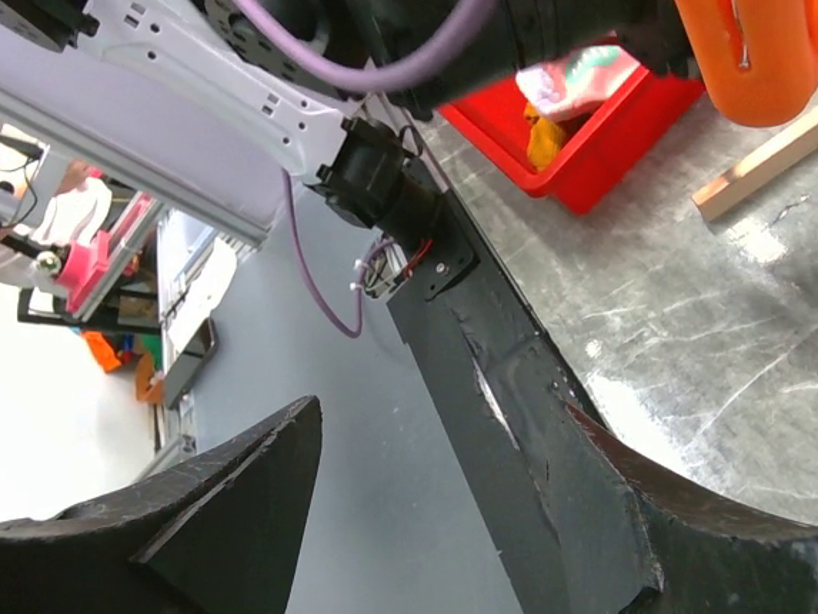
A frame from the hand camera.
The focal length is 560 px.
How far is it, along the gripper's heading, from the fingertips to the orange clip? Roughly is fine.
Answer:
Approx. 149 millimeters.
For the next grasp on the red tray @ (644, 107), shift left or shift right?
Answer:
Right.
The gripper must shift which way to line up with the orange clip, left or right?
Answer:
Right.
